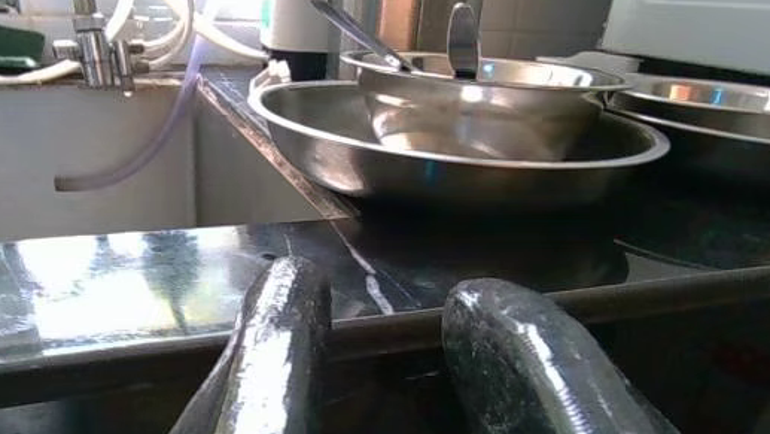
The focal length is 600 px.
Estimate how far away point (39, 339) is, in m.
0.156
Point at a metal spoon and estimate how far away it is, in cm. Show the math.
Pixel: (463, 27)
Edge pixels: (463, 3), (463, 78)
Span in pixels = 78 − 3 = 75 px
Actual span ≈ 3.3 cm
Depth = focal length × actual span / span in pixels = 600 × 3.3 / 75 = 26.4 cm
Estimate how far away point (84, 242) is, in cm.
21.1
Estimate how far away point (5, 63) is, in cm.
54.7
